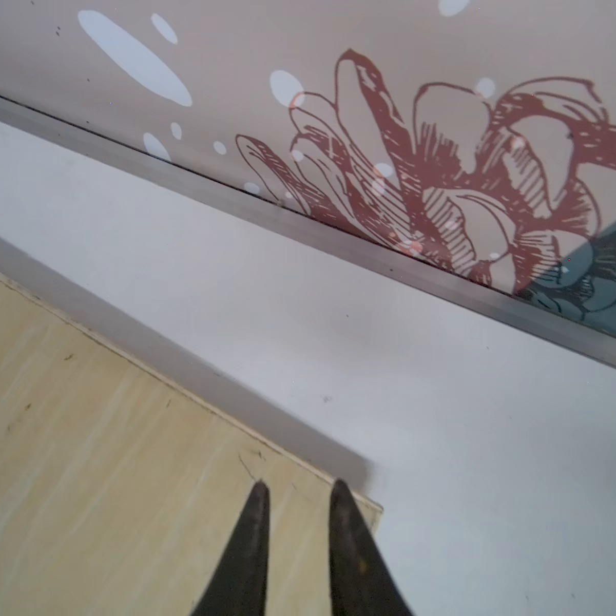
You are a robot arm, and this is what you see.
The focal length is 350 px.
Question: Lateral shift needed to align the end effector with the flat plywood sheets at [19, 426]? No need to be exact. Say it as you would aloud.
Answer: one hundred thirty-five millimetres to the left

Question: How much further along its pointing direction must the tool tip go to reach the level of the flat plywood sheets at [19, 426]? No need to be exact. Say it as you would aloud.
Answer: sixty-two millimetres

